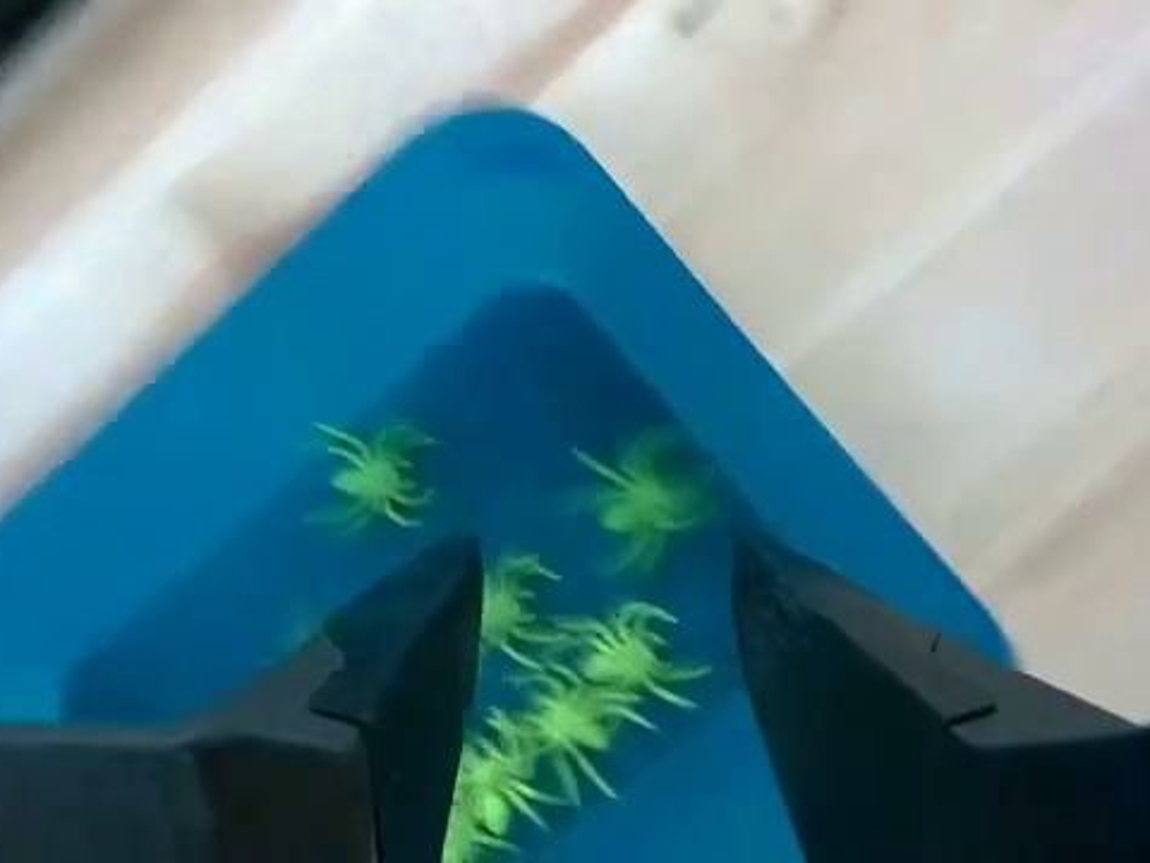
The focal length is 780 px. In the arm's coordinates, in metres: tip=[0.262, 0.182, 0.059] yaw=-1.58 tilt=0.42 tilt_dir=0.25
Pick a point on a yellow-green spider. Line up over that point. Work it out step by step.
Yellow-green spider: at (621, 643)
Spot straight below the gripper: (624, 539)
Error right in the image ≈ -0.001 m
Error up in the image ≈ -0.024 m
Image right, in the arm's axes = (cos(yaw), sin(yaw)) = (cos(-1.58), sin(-1.58)) = (-0.009, -1.000)
Image up, in the arm's axes = (-sin(yaw), cos(yaw)) = (1.000, -0.009)
Move = error right × image right + error up × image up = -0.001 × (-0.009, -1.000) + (-0.024) × (1.000, -0.009) = (-0.024, 0.001) m
Goal = tip + move = (0.262, 0.182) + (-0.024, 0.001) = (0.238, 0.183) m
Length of the move = √((-0.024)² + 0.001²) = 0.024 m
Lined up before the move (within 0.02 m)? 0.024 ≥ 0.02, so no
